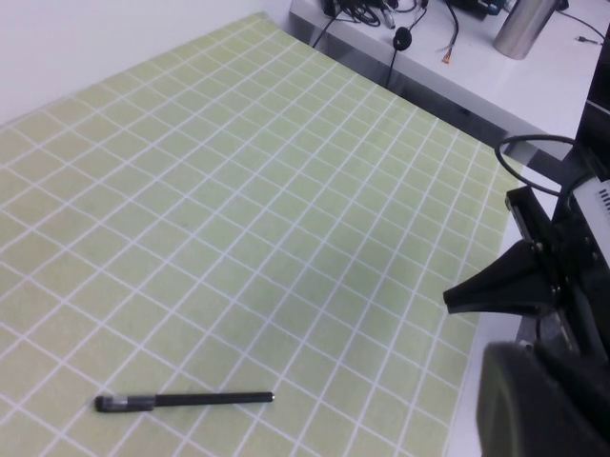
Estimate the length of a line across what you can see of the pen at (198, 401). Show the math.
True span ≈ 14.5 cm
Endpoints: (94, 404), (272, 400)
Apparent span = √((272 − 94)² + (404 − 400)²) = 178 px
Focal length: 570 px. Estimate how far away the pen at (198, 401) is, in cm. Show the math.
Depth = focal length × true span / apparent span = 570 × 14.5 / 178 = 46.4 cm
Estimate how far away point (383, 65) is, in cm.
100.4
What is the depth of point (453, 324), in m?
0.644
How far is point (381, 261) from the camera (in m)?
0.677
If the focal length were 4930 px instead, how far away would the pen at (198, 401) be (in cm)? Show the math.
Depth = focal length × true span / apparent span = 4930 × 14.5 / 178 = 401.6 cm
